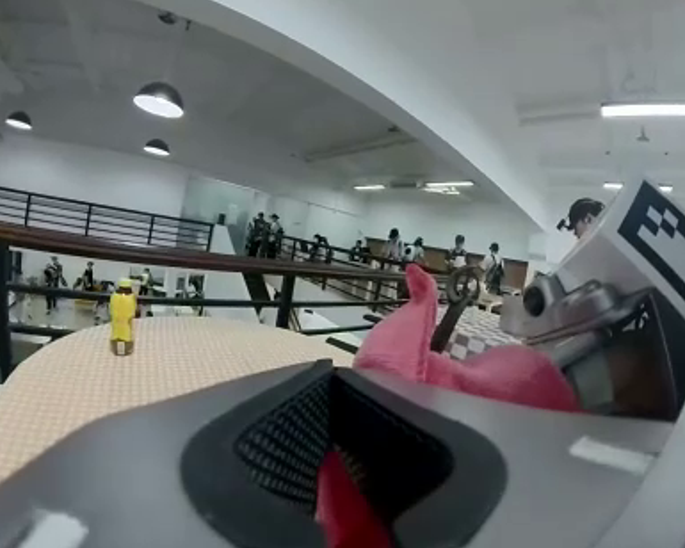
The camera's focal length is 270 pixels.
> How much further from the camera does the spot at pixel (408, 194) appear to be than the spot at pixel (141, 395)? Measure in meters. Format: JSON
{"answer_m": 6.75}
> How far does the camera sit from the spot at pixel (527, 79)? Measure in meters. Format: JSON
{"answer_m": 2.63}
> Distance of the spot at pixel (516, 255) from camera < 2.7 meters? Format: JSON
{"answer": false}
> In this picture, how far from the camera is the spot at pixel (351, 73)? Measure in meters. Format: JSON
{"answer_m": 1.40}
> please estimate depth for the spot at pixel (451, 72)
Measure in meters. Format: JSON
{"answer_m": 2.27}
> What's the distance from my viewpoint to the spot at pixel (255, 56)? Measure in meters. Format: JSON
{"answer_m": 3.09}
